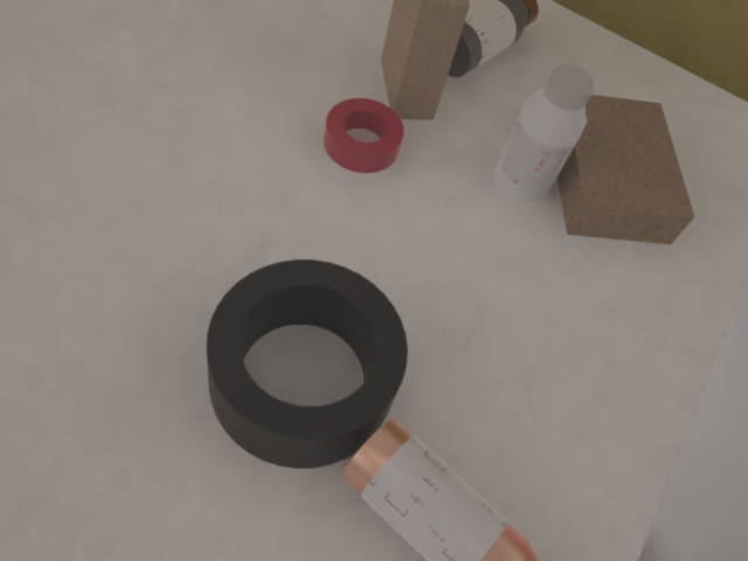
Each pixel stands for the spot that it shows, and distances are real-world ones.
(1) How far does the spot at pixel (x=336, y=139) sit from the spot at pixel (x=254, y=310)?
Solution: 170mm
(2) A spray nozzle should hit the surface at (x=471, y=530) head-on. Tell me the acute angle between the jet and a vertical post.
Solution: 6 degrees
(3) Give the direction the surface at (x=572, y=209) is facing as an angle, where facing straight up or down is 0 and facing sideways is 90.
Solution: 90 degrees
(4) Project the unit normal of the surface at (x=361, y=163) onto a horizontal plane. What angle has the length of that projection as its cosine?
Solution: 0 degrees
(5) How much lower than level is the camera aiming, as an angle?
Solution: 56 degrees
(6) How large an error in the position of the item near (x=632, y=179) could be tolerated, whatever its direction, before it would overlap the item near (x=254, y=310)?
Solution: 174mm
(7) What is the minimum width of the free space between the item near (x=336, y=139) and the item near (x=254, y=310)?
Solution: 117mm
